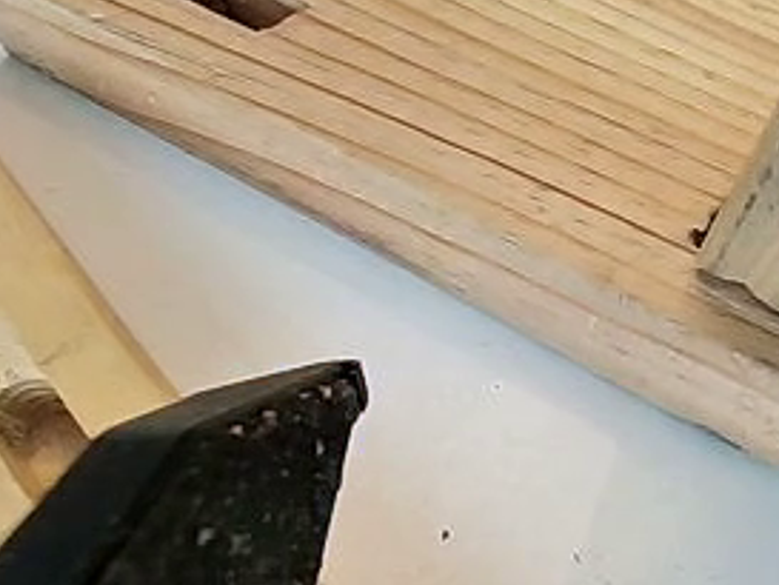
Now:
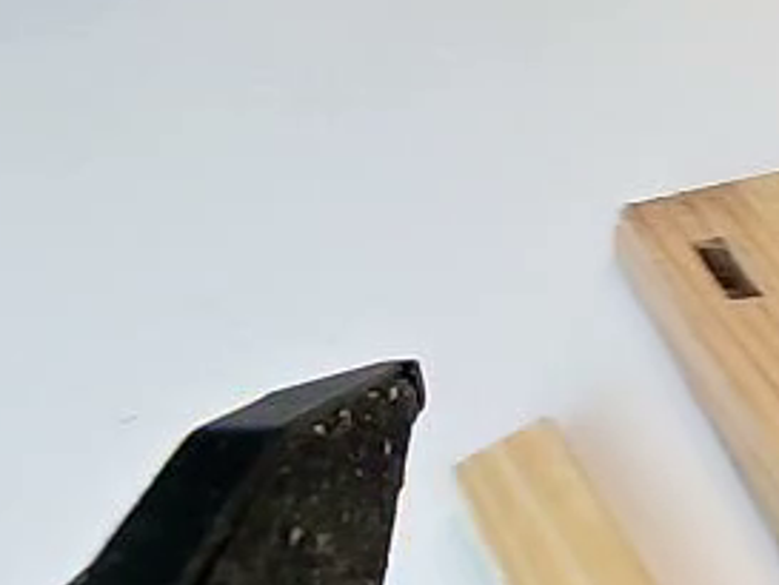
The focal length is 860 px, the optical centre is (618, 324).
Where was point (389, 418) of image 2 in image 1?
on the gripper
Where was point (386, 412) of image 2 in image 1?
on the gripper
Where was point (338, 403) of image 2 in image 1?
on the gripper
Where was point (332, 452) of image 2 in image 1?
on the gripper
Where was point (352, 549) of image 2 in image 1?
on the gripper
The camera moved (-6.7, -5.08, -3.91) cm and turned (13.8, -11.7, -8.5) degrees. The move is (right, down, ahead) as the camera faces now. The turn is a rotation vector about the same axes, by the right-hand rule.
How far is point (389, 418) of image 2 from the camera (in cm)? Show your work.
In image 1: it moves with the camera, so can't triangulate
Depth by eye ~ 9.3 cm
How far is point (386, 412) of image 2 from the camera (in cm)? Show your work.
In image 1: it moves with the camera, so can't triangulate
Depth by eye ~ 9.2 cm
